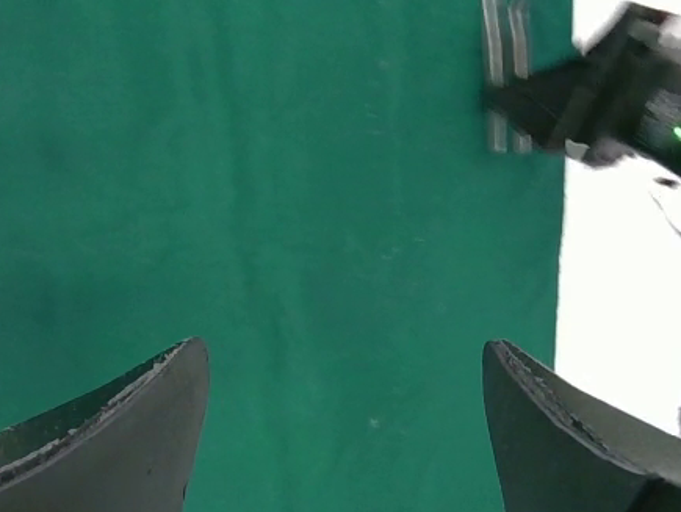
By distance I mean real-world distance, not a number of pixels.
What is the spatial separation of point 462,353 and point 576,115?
0.651 ft

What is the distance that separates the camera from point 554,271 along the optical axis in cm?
54.8

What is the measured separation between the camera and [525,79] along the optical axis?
1.377 feet

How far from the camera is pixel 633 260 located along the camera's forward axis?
644mm

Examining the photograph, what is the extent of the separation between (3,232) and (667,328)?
0.711m

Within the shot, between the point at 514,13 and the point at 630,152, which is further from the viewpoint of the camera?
the point at 514,13

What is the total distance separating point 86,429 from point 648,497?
0.247 feet

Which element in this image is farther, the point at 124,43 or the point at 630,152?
the point at 630,152

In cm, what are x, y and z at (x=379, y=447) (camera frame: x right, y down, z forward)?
(2.8, 13.7, 43.7)

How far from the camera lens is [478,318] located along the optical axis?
1.603ft

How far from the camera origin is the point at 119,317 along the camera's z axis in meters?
0.312

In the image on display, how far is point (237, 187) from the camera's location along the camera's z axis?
0.345m

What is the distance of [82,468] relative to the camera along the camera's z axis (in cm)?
8.5

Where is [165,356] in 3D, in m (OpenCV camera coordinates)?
(-0.037, 0.021, 0.131)

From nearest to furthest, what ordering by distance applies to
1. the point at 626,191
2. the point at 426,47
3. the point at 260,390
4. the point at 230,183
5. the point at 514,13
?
the point at 230,183 < the point at 260,390 < the point at 426,47 < the point at 514,13 < the point at 626,191

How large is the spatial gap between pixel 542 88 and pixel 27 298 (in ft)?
1.085

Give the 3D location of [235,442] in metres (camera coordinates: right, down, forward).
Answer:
(-0.062, 0.110, 0.362)

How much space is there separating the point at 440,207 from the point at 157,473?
1.177 ft

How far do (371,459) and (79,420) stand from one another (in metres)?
0.365

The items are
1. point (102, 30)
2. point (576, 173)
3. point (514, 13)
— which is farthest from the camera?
point (576, 173)

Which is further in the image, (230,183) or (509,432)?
(230,183)

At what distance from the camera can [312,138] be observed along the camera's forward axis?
37.2cm

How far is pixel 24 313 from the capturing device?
28.4cm
